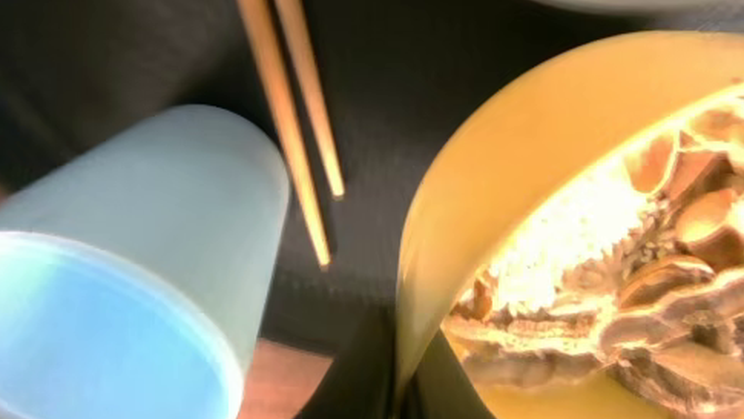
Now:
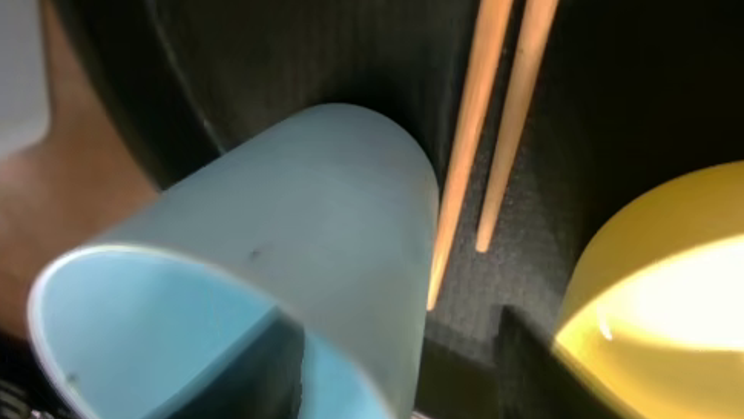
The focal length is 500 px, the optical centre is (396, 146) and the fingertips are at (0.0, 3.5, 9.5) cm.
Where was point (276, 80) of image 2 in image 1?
[124, 104]
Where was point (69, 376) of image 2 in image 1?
out of view
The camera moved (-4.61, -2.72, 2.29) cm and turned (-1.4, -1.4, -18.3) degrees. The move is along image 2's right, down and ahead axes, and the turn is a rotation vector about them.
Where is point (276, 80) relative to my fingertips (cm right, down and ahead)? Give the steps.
In image 1: (124, 104)
Lens distortion: small
With the camera's turn undone = (124, 104) rotated by (1.4, 1.4, 18.3) degrees = (167, 12)
Shift in x = 167 − 276 = -109 px
Pixels from centre = 167 − 396 = -229 px
Depth = (focal length × move right − pixels from centre × move ahead) / shift = (500 × (-4.61) − (-229) × 2.29) / (-109) = (-2305 − (-524.41)) / (-109) = -1780.59 / (-109) = 16.3 cm
Right of the camera = (x − centre x) × depth / focal length = (276 − 396) × 16.3 / 500 = -3.9 cm
Down from the camera = (y − centre y) × depth / focal length = (80 − 146) × 16.3 / 500 = -2.2 cm
Offset = (right, down, depth) − fingertips = (-3.9, -2.2, 16.3) − (0.0, 3.5, 9.5) = (-3.9, -5.7, 6.8) cm
Is that point where the fingertips would close? no
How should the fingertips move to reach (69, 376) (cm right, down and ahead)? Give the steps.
In image 1: out of view, so can't triangulate
Depth by eye ≈ 10.6 cm
Right of the camera = (x − centre x) × depth / focal length = (69 − 396) × 10.6 / 500 = -6.9 cm
Down from the camera = (y − centre y) × depth / focal length = (376 − 146) × 10.6 / 500 = 4.9 cm
Offset = (right, down, depth) − fingertips = (-6.9, 4.9, 10.6) − (0.0, 3.5, 9.5) = (-6.9, 1.4, 1.1) cm
Is that point where the fingertips would close? no
